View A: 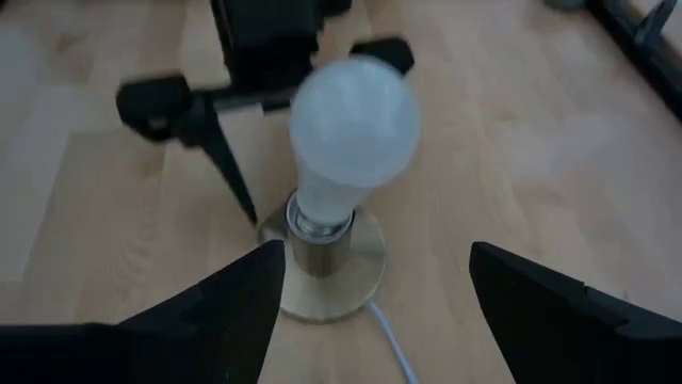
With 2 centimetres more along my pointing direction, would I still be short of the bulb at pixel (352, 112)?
yep
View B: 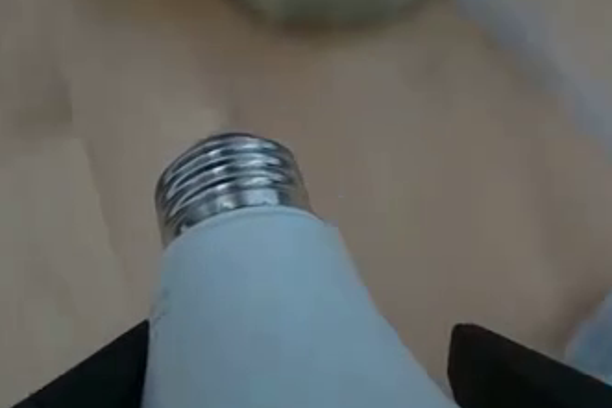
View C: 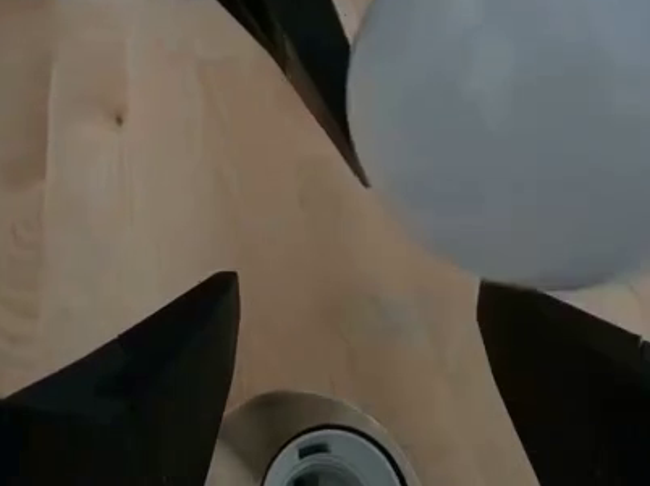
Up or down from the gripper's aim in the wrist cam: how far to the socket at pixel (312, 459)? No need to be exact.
down by 6 centimetres
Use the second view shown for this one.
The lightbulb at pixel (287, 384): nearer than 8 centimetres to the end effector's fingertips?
yep
